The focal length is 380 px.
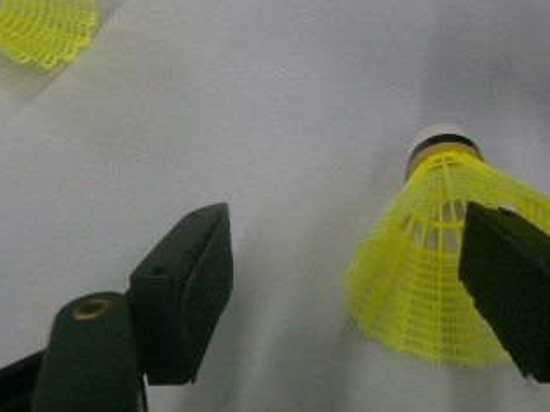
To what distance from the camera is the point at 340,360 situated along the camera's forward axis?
11.3cm

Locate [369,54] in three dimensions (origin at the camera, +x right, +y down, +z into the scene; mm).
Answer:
(49, -79, 192)

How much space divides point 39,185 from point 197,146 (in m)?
0.054

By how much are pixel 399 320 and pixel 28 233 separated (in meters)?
0.121

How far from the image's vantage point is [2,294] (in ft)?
0.379

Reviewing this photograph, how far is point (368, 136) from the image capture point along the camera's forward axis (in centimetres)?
16.2

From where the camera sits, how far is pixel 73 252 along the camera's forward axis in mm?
124

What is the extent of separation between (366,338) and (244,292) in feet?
0.135

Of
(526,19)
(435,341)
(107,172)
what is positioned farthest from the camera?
(526,19)

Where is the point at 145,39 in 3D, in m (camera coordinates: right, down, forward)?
(-0.059, -0.077, 0.180)

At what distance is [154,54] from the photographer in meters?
0.175

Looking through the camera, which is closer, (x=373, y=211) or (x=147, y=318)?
(x=147, y=318)

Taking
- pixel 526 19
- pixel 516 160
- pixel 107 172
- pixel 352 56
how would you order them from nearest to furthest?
pixel 107 172 → pixel 516 160 → pixel 352 56 → pixel 526 19

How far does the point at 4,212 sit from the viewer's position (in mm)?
129

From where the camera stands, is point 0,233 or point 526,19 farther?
point 526,19

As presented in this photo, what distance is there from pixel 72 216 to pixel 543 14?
295mm

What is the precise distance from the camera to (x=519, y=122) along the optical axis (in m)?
0.178

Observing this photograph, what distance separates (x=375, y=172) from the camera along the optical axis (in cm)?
15.2

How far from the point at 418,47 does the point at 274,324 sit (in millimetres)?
168

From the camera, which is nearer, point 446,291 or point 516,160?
point 446,291

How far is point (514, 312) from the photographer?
71mm

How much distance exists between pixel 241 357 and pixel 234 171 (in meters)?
0.067

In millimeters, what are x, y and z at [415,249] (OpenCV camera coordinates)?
(49, 15, 128)
